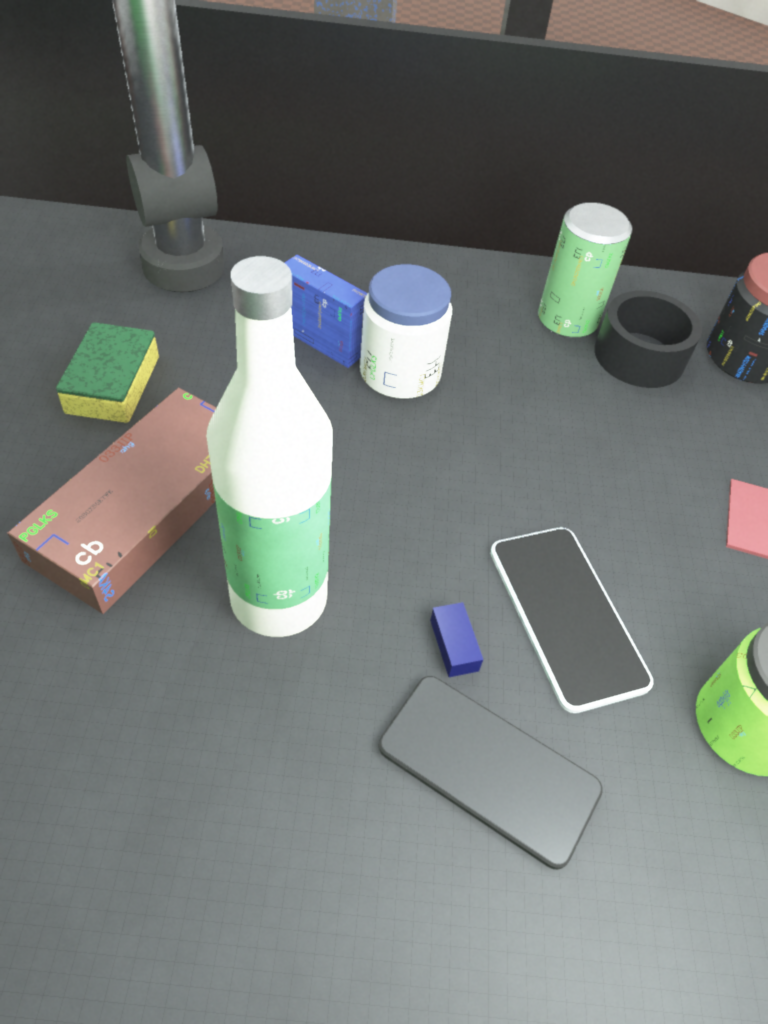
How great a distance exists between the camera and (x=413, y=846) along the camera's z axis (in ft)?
1.744

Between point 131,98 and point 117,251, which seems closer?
point 131,98

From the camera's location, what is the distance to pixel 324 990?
0.478 metres

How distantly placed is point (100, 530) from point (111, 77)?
72.8 cm

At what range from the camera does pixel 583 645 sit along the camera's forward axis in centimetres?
62.4

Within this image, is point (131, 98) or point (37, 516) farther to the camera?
point (131, 98)

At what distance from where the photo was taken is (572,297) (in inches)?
32.23

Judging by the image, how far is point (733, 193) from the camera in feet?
3.612

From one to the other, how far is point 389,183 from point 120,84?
37.1 centimetres

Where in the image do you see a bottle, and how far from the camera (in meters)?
(271,464), 0.467 meters

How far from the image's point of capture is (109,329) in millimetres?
768

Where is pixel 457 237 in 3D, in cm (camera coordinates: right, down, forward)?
(10.8, -40.2, 118.7)

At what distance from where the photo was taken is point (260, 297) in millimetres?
397

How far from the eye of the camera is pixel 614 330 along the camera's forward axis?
801mm

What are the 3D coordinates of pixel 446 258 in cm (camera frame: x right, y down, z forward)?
(7.2, -29.2, 93.2)

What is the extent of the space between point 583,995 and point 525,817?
10.5 cm

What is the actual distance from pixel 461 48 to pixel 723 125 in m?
0.349

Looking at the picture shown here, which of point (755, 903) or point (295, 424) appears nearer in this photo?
point (295, 424)
